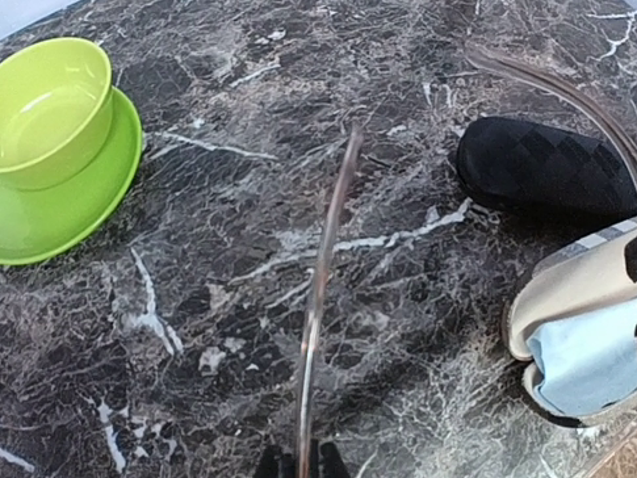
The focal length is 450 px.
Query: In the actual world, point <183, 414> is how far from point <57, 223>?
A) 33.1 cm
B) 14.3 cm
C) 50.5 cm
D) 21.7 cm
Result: B) 14.3 cm
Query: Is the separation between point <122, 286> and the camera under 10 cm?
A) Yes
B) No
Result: B) No
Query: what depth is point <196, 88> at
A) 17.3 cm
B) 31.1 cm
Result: B) 31.1 cm
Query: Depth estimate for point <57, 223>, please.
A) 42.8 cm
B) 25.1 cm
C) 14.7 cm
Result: B) 25.1 cm
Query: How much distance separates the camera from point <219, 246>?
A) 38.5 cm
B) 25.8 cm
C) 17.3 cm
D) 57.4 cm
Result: B) 25.8 cm
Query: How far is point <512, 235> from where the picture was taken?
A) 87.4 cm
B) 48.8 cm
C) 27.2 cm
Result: C) 27.2 cm
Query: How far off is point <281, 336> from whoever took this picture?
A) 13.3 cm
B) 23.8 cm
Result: B) 23.8 cm
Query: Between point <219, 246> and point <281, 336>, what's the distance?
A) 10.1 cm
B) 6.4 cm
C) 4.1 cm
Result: B) 6.4 cm
